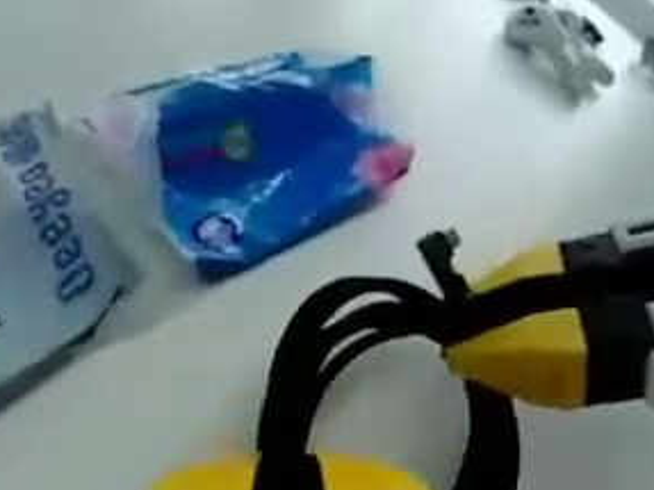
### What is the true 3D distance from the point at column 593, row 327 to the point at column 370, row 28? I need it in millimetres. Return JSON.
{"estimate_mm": 306}

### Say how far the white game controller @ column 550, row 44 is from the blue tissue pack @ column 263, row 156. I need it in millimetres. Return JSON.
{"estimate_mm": 429}

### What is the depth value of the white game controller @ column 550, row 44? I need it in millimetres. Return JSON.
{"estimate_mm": 470}

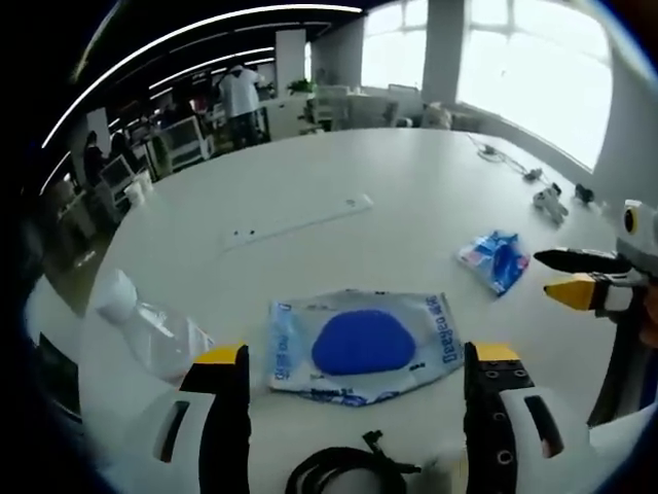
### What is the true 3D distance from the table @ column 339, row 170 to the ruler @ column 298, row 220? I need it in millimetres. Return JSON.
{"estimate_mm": 232}

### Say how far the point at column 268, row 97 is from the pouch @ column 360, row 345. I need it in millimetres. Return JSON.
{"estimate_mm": 5440}

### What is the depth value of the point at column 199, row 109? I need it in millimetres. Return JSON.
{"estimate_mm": 1915}

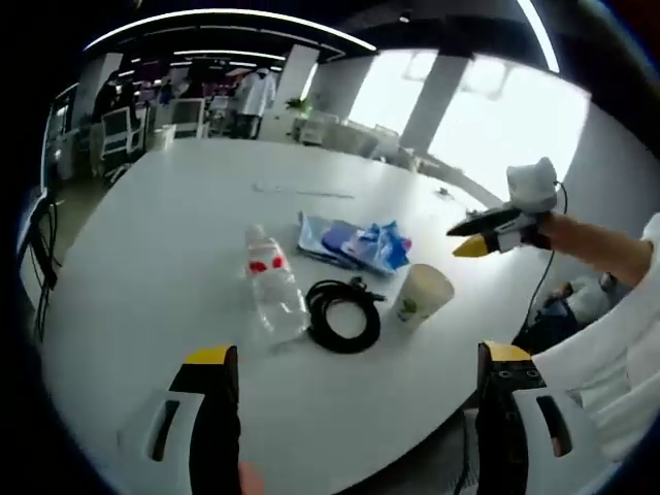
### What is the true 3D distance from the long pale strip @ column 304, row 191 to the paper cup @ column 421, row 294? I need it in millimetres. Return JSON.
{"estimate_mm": 431}

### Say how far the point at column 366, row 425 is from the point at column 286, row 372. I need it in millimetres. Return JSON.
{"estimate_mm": 103}

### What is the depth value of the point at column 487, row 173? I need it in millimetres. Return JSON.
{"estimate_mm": 2022}

